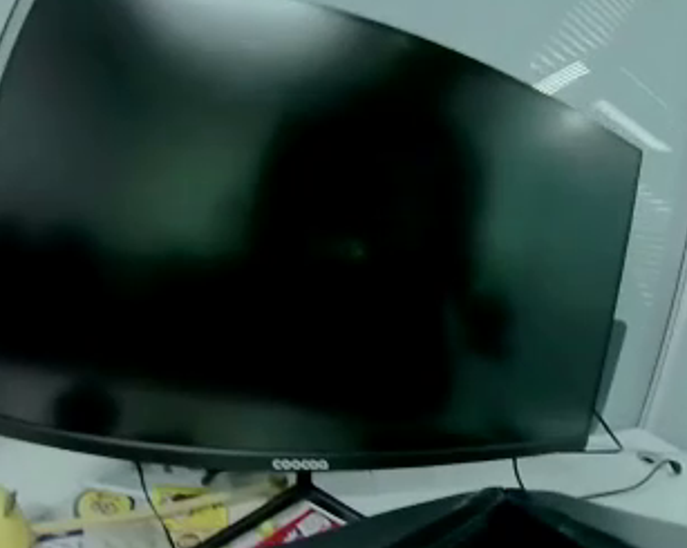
<question>The large dark monitor near column 287, row 227 is less than 10cm from camera, true? Answer yes or no.</question>
<answer>no</answer>
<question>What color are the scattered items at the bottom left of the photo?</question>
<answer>Mostly yellow</answer>
<question>What distance is there between the spot at column 576, row 448 and the large dark monitor near column 287, row 227?</question>
<answer>It's about 37cm.</answer>
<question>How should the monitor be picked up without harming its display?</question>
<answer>Grip it by its frame or stand and avoid pressing on the screen.</answer>
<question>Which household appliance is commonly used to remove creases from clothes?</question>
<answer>An iron</answer>
<question>Where along the depth axis is the spot at column 502, row 50, counting from the camera?</question>
<answer>Maybe 44cm.</answer>
<question>please estimate depth for the spot at column 359, row 61</question>
<answer>Somewhere near 26cm.</answer>
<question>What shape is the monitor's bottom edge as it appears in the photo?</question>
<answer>Gently curved</answer>
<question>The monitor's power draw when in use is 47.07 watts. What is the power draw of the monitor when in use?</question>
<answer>47.07 watts</answer>
